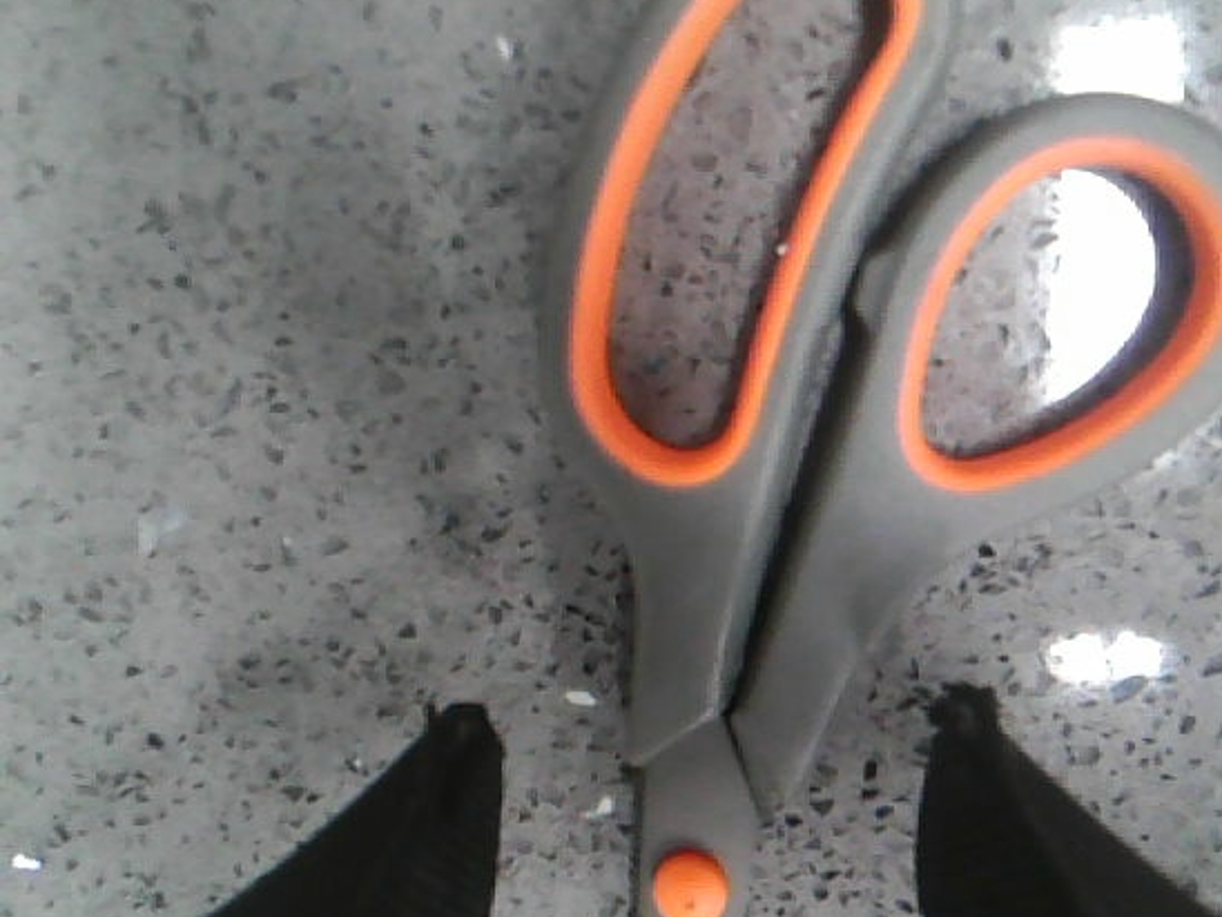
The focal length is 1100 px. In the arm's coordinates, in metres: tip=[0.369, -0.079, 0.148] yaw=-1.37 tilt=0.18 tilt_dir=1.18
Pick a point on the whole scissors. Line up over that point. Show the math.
Whole scissors: at (730, 708)
Going straight down, the gripper lands at: (737, 689)
Gap right in the image ≈ -0.001 m
Gap up in the image ≈ -0.004 m
Image right, in the arm's axes = (cos(yaw), sin(yaw)) = (cos(-1.37), sin(-1.37)) = (0.199, -0.980)
Image up, in the arm's axes = (-sin(yaw), cos(yaw)) = (0.980, 0.199)
Move = gap right · image right + gap up · image up = -0.001 · (0.199, -0.980) + (-0.004) · (0.980, 0.199) = (-0.004, 0.000) m
New position = tip + move = (0.369, -0.079) + (-0.004, 0.000) = (0.365, -0.079) m
Distance to move = √((-0.004)² + 0.000²) = 0.004 m
Lined up before the move (within 0.02 m)? 0.004 < 0.02, so yes
